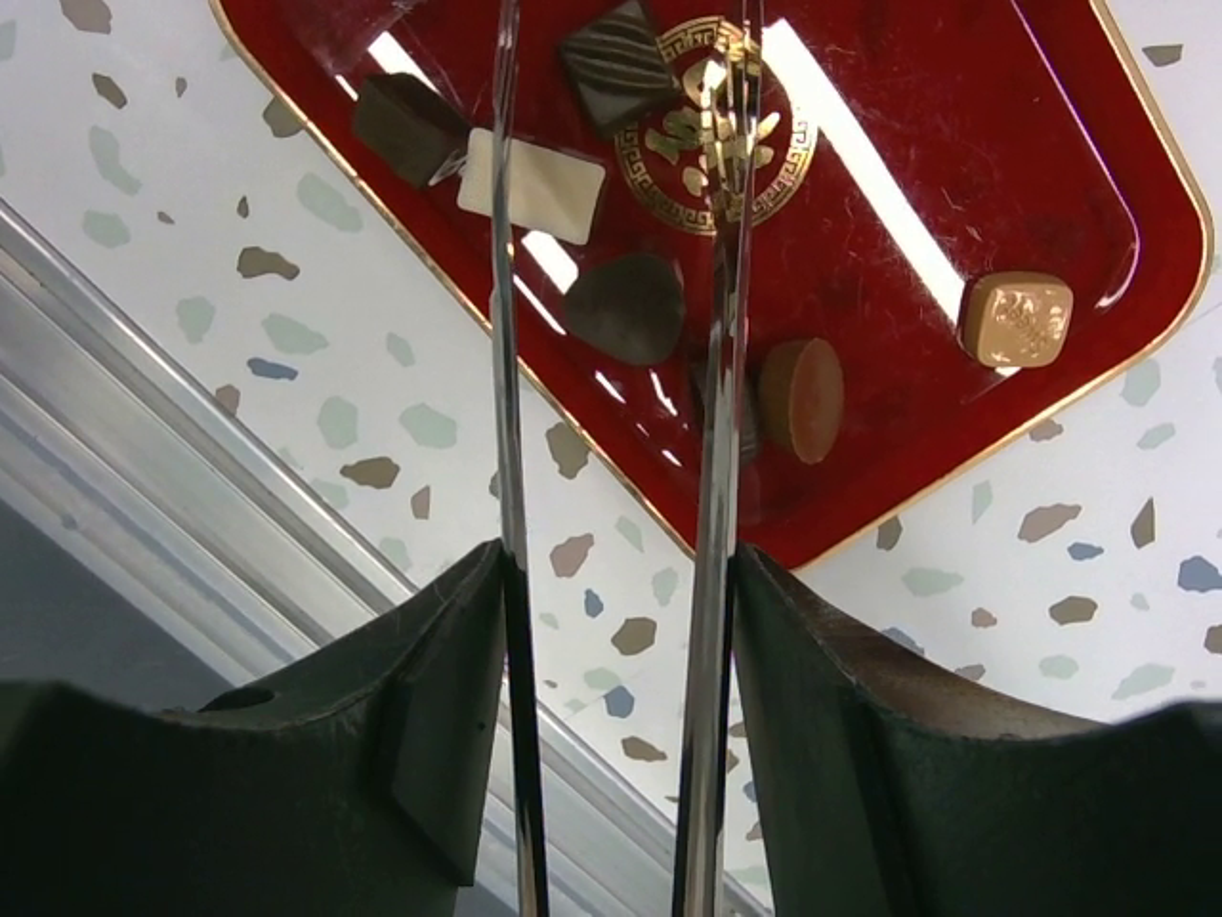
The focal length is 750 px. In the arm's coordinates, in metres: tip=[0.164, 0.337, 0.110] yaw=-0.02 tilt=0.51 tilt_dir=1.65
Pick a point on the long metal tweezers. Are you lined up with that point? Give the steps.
Long metal tweezers: at (736, 67)
Spot straight below the gripper: (639, 417)
Error right in the image ≈ 0.026 m
Error up in the image ≈ 0.100 m
Image right, in the arm's axes = (cos(yaw), sin(yaw)) = (cos(-0.02), sin(-0.02)) = (1.000, -0.020)
Image up, in the arm's axes = (-sin(yaw), cos(yaw)) = (0.020, 1.000)
Move = error right · image right + error up · image up = 0.026 · (1.000, -0.020) + 0.100 · (0.020, 1.000) = (0.028, 0.099) m
Target = tip + move = (0.164, 0.337) + (0.028, 0.099) = (0.192, 0.436) m
Distance to move = √(0.028² + 0.099²) = 0.103 m
Lined up (within 0.02 m)? 0.103 ≥ 0.02, so no
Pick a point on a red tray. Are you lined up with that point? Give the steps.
Red tray: at (957, 142)
Spot straight below the gripper: (639, 417)
Error right in the image ≈ 0.086 m
Error up in the image ≈ 0.081 m
Image right, in the arm's axes = (cos(yaw), sin(yaw)) = (cos(-0.02), sin(-0.02)) = (1.000, -0.020)
Image up, in the arm's axes = (-sin(yaw), cos(yaw)) = (0.020, 1.000)
Move = error right · image right + error up · image up = 0.086 · (1.000, -0.020) + 0.081 · (0.020, 1.000) = (0.088, 0.079) m
Target = tip + move = (0.164, 0.337) + (0.088, 0.079) = (0.252, 0.416) m
Distance to move = √(0.088² + 0.079²) = 0.118 m
Lined up (within 0.02 m)? 0.118 ≥ 0.02, so no
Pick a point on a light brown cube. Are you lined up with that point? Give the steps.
Light brown cube: at (1016, 316)
Spot straight below the gripper: (639, 417)
Error right in the image ≈ 0.107 m
Error up in the image ≈ 0.035 m
Image right, in the arm's axes = (cos(yaw), sin(yaw)) = (cos(-0.02), sin(-0.02)) = (1.000, -0.020)
Image up, in the arm's axes = (-sin(yaw), cos(yaw)) = (0.020, 1.000)
Move = error right · image right + error up · image up = 0.107 · (1.000, -0.020) + 0.035 · (0.020, 1.000) = (0.108, 0.033) m
Target = tip + move = (0.164, 0.337) + (0.108, 0.033) = (0.272, 0.370) m
Distance to move = √(0.108² + 0.033²) = 0.113 m
Lined up (within 0.02 m)? 0.113 ≥ 0.02, so no
